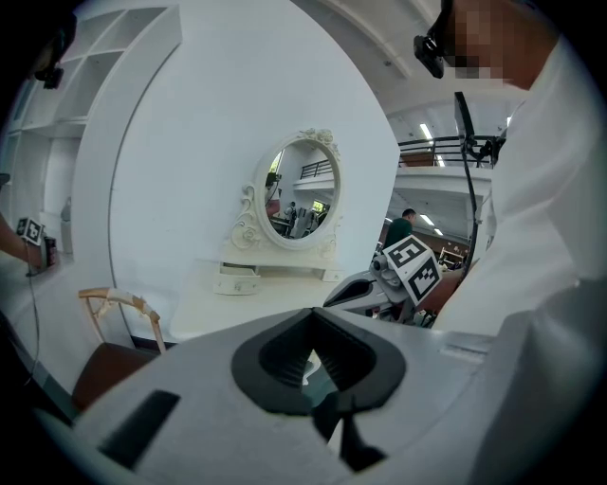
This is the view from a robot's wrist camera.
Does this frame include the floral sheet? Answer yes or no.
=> no
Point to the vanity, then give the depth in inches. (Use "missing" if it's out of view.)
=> 256,299, 21.2 inches
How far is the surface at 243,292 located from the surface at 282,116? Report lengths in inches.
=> about 36.6 inches
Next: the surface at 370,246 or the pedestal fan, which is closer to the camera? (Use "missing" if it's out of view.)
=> missing
